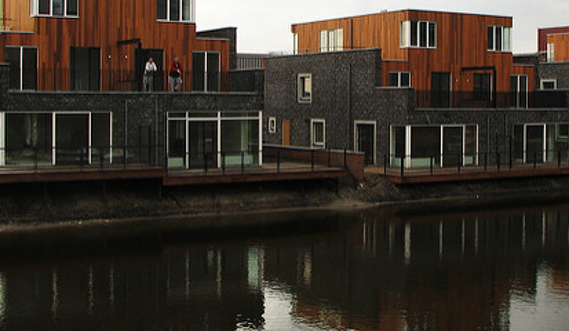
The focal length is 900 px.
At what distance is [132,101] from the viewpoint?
31.1 metres

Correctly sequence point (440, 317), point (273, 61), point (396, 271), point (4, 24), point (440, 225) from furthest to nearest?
point (273, 61) → point (4, 24) → point (440, 225) → point (396, 271) → point (440, 317)

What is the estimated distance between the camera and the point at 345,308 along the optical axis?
59.2 ft

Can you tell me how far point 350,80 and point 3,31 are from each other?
1410cm

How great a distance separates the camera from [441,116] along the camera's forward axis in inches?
1448

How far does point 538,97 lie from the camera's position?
139 ft

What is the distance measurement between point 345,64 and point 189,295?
21444 mm

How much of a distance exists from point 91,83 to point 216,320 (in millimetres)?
17120

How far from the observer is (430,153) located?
3660 cm

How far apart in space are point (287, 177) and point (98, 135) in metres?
6.53

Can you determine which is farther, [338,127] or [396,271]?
[338,127]

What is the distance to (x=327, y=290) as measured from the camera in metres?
19.6

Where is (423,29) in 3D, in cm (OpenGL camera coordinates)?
(616, 601, -3963)

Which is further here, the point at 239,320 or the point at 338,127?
the point at 338,127

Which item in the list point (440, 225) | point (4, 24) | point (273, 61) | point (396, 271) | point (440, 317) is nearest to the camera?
point (440, 317)

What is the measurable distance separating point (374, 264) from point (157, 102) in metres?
12.3

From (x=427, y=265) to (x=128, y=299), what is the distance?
7.49 metres

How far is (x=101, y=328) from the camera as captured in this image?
16600 mm

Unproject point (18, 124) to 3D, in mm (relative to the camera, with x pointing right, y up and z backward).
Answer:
(-8558, 1311, -29503)

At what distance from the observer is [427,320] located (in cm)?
1689

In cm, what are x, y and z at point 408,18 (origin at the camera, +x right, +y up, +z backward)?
(541, 641, -3913)

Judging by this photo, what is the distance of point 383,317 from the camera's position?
56.4 ft

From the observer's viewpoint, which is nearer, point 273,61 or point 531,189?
point 531,189
